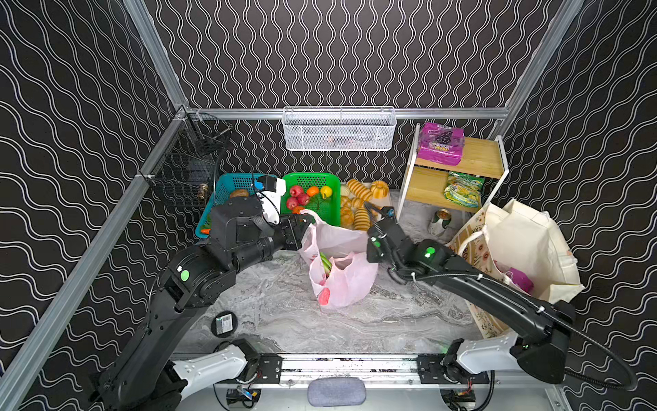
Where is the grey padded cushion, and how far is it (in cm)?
(321, 390), 70.3 cm
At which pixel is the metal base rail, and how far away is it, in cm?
(425, 370), 75.1 cm
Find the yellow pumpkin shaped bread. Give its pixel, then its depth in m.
(379, 189), 1.179 m
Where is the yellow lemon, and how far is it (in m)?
(325, 191), 1.159 m
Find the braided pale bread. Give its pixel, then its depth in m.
(346, 202), 1.131 m
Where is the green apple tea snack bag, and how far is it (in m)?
(464, 189), 0.974 m
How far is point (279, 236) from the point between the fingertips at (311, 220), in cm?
11.4
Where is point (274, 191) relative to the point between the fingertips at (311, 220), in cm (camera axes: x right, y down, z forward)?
-6.4, -5.6, -8.4
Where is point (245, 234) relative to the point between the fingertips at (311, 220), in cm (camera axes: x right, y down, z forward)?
-8.6, 2.0, -18.6
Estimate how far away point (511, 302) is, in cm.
43.4
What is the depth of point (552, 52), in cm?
77.6
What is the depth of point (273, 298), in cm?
89.7
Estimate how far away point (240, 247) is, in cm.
40.0
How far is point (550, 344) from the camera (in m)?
0.390
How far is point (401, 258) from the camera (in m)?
0.537
